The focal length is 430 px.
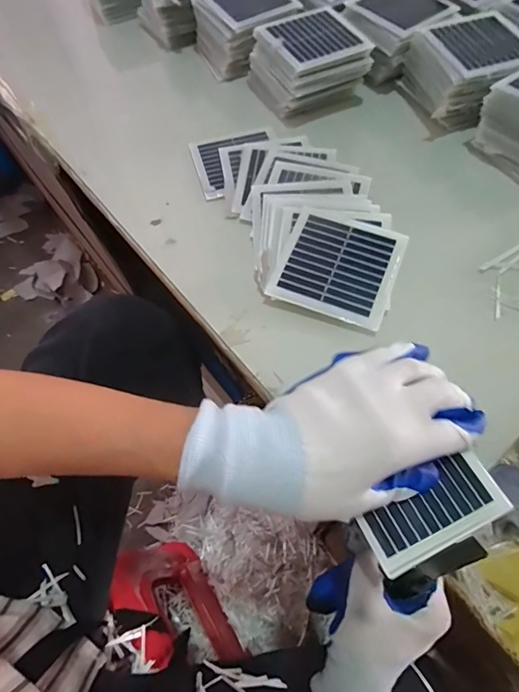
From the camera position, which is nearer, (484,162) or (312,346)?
(312,346)

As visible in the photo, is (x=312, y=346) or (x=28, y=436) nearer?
(x=28, y=436)

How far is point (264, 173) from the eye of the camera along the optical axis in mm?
424

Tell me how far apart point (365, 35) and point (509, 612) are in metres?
0.80

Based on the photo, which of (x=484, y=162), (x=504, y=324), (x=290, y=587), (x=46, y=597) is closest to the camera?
(x=504, y=324)

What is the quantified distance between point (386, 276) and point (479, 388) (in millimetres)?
112

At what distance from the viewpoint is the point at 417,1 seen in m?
0.50

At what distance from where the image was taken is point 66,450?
241 mm

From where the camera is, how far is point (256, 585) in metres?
0.83

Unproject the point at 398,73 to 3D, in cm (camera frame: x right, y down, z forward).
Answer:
(16.8, -32.7, 51.3)

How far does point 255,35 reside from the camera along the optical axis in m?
0.48

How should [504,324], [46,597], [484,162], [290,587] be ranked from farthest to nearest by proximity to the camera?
[290,587] > [484,162] > [46,597] > [504,324]

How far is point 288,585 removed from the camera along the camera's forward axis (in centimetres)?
84.5

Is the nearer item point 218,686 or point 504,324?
point 504,324

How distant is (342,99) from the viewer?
50.0cm

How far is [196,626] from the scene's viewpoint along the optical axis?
876 millimetres

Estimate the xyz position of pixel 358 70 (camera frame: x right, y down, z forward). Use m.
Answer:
(0.108, -0.301, 0.466)

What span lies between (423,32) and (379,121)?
3.67 inches

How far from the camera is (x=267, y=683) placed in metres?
0.41

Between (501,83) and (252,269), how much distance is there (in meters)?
0.29

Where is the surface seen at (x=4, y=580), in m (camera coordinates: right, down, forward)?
(-0.219, 0.201, 0.366)

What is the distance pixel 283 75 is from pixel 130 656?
642mm

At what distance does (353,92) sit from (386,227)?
23.2cm
